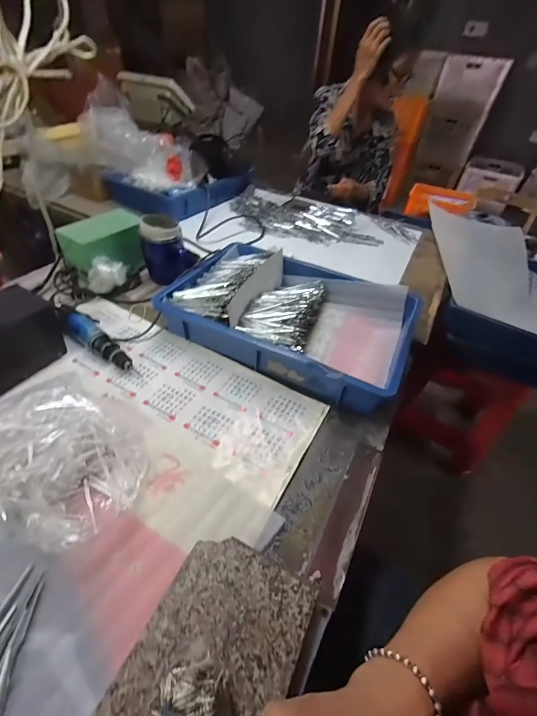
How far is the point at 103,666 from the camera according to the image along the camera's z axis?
287mm

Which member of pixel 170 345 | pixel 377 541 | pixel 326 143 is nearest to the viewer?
pixel 170 345

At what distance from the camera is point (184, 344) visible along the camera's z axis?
0.596 metres

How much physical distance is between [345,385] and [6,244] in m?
1.519

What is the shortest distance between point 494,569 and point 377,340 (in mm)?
378

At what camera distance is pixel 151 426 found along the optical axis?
1.514 feet

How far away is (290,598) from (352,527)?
0.368 feet

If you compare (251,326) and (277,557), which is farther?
(251,326)

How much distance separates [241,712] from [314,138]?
1.318 meters

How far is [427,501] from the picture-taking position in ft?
3.970

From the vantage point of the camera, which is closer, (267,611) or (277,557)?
(267,611)

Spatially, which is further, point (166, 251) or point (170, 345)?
point (166, 251)

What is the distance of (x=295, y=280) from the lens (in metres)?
0.713

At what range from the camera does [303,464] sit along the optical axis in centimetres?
43.5

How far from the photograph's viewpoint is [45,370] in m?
0.523

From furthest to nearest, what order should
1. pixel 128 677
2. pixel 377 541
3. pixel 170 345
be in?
pixel 377 541
pixel 170 345
pixel 128 677

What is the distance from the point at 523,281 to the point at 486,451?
0.583 m

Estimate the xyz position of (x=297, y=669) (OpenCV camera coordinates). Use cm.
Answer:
(2.6, 27.2, 27.8)

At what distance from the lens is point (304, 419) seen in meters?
0.486

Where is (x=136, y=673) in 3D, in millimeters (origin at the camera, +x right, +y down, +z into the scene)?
(-110, 263, 265)

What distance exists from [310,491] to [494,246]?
105.4cm

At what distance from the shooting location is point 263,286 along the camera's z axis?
65.7 cm

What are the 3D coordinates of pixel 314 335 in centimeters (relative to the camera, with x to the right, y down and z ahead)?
(8.9, -4.4, 62.4)
